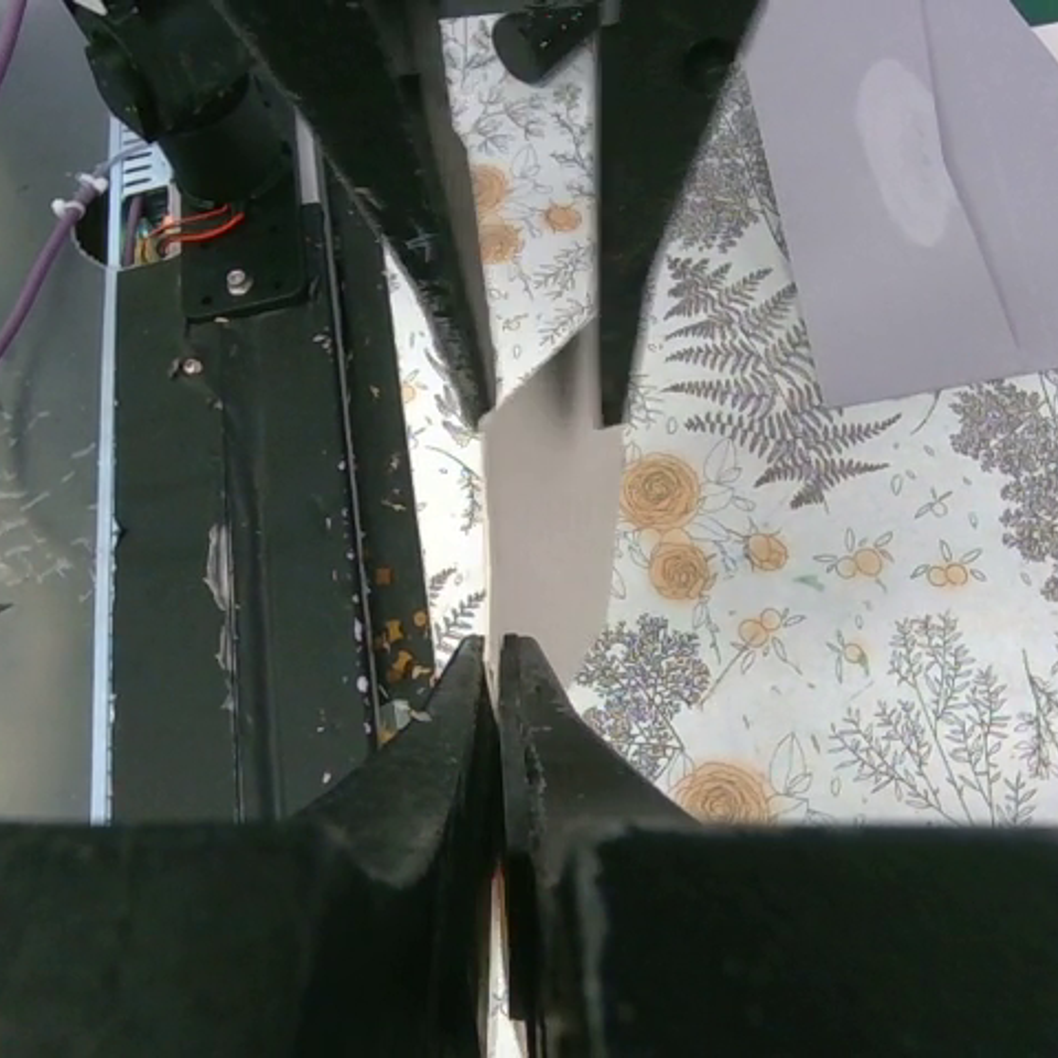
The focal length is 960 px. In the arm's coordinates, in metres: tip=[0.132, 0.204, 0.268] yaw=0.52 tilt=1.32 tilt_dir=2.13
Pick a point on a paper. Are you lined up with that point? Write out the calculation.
Paper: pixel (933, 133)
Spot straight below the gripper: (596, 859)
Offset right in the picture ≈ 0.181 m
Offset up in the picture ≈ 0.332 m
Picture right, in the arm's axes = (cos(yaw), sin(yaw)) = (cos(0.52), sin(0.52)) = (0.868, 0.497)
Picture up, in the arm's axes = (-sin(yaw), cos(yaw)) = (-0.497, 0.868)
Move = offset right · picture right + offset up · picture up = 0.181 · (0.868, 0.497) + 0.332 · (-0.497, 0.868) = (-0.008, 0.378) m
Target = tip + move = (0.132, 0.204) + (-0.008, 0.378) = (0.124, 0.582) m
Distance to move = √((-0.008)² + 0.378²) = 0.378 m
Lined up (within 0.02 m)? 0.378 ≥ 0.02, so no
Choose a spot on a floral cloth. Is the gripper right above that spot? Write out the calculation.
Floral cloth: pixel (1023, 600)
Spot straight below the gripper: (596, 859)
Offset right in the picture ≈ 0.186 m
Offset up in the picture ≈ 0.101 m
Picture right, in the arm's axes = (cos(yaw), sin(yaw)) = (cos(0.52), sin(0.52)) = (0.868, 0.497)
Picture up, in the arm's axes = (-sin(yaw), cos(yaw)) = (-0.497, 0.868)
Move = offset right · picture right + offset up · picture up = 0.186 · (0.868, 0.497) + 0.101 · (-0.497, 0.868) = (0.111, 0.180) m
Target = tip + move = (0.132, 0.204) + (0.111, 0.180) = (0.243, 0.384) m
Distance to move = √(0.111² + 0.180²) = 0.211 m
Lined up (within 0.02 m)? 0.211 ≥ 0.02, so no
